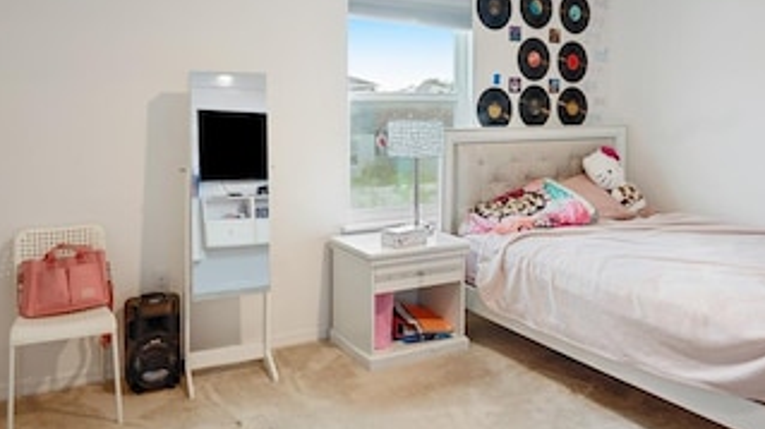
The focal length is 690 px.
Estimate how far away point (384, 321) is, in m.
3.678
